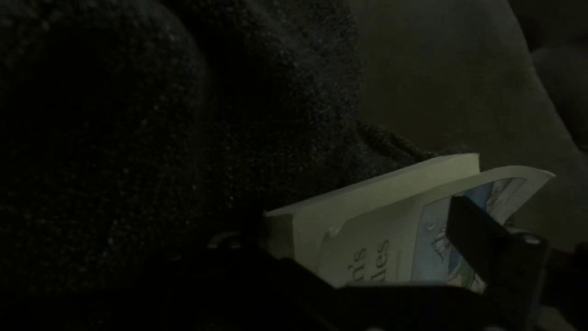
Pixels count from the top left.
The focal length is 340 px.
the spot at pixel (337, 296) camera depth (cm) = 8
estimated depth of the spot at pixel (353, 104) (cm) = 20
the spot at pixel (554, 159) camera range (cm) = 41
d_depth(the spot at pixel (162, 201), the spot at pixel (526, 313)) (cm) = 4
depth reading for the spot at pixel (107, 172) (cm) = 11
the spot at pixel (155, 184) observed depth (cm) = 11
